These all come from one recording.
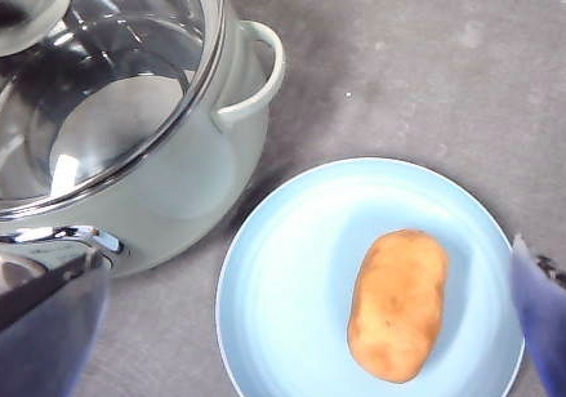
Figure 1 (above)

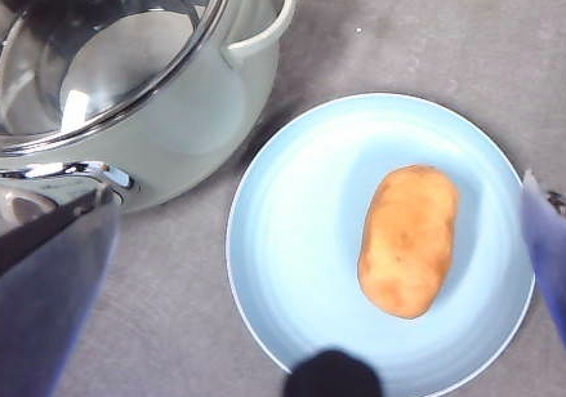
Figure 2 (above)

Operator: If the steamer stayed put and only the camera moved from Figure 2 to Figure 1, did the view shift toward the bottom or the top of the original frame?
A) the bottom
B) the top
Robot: B
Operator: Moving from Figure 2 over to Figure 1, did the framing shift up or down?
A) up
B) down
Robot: A
